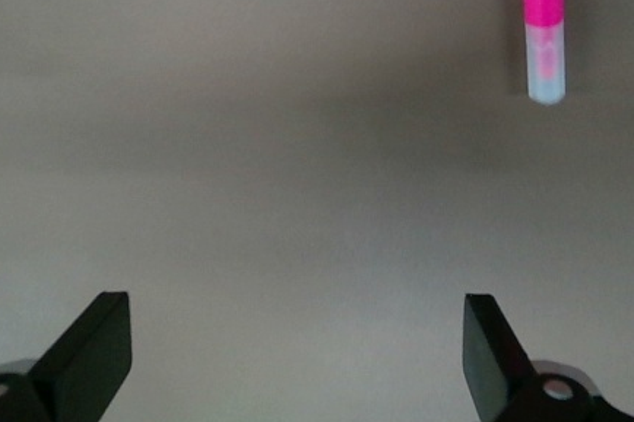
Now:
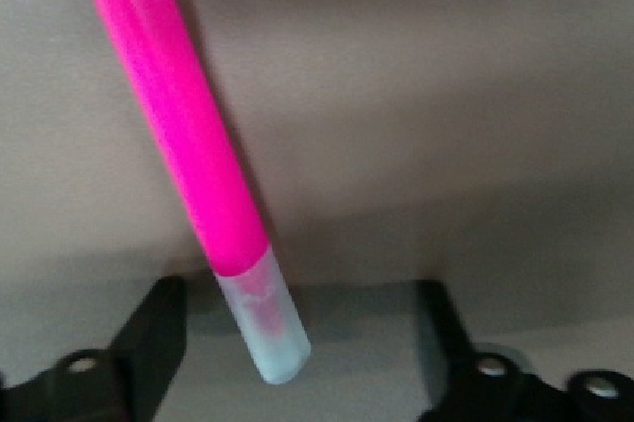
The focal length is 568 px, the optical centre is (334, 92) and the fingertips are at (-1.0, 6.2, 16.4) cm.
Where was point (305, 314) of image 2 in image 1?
[566, 72]
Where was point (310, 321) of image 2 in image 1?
[567, 75]
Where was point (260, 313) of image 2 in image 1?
[546, 59]
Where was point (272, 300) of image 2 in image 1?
[554, 51]
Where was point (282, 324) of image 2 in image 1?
[555, 70]
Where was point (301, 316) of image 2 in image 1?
[565, 70]
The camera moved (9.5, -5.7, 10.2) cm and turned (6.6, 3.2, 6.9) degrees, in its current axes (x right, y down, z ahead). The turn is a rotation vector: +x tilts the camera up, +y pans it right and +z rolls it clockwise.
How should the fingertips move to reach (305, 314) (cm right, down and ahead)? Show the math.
Match in image 1: (566, 72)
Lens distortion: small
Without the rotation = (566, 72) rotated by (-6.6, -3.2, -6.9) degrees = (530, 112)
Disparity in x = 530 - 305 = 225 px
Pixels from centre = 530 - 334 = 196 px
Depth = (focal length · move right - pixels from centre · move ahead) / disparity = (568 · 9.5 - 196 · 10.2) / 225 = (5396 - 1999.2) / 225 = 3396.8 / 225 = 15.1 cm
Right of the camera = (x - centre x) · depth / focal length = (305 - 334) · 15.1 / 568 = -0.8 cm
Down from the camera = (y - centre y) · depth / focal length = (314 - 92) · 15.1 / 568 = 5.9 cm
From the fingertips = (right, down, depth) - fingertips = (-0.8, 5.9, 15.1) - (-1.0, 6.2, 16.4) = (0.2, -0.3, -1.3) cm
Between the fingers? yes
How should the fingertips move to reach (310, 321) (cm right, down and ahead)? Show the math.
Match in image 1: (567, 75)
Lens distortion: small
Without the rotation = (567, 75) rotated by (-6.6, -3.2, -6.9) degrees = (531, 115)
Disparity in x = 531 - 310 = 221 px
Pixels from centre = 531 - 334 = 197 px
Depth = (focal length · move right - pixels from centre · move ahead) / disparity = (568 · 9.5 - 197 · 10.2) / 221 = (5396 - 2009.4) / 221 = 3386.6 / 221 = 15.3 cm
Right of the camera = (x - centre x) · depth / focal length = (310 - 334) · 15.3 / 568 = -0.6 cm
Down from the camera = (y - centre y) · depth / focal length = (321 - 92) · 15.3 / 568 = 6.2 cm
From the fingertips = (right, down, depth) - fingertips = (-0.6, 6.2, 15.3) - (-1.0, 6.2, 16.4) = (0.4, 0.0, -1.1) cm
Between the fingers? yes
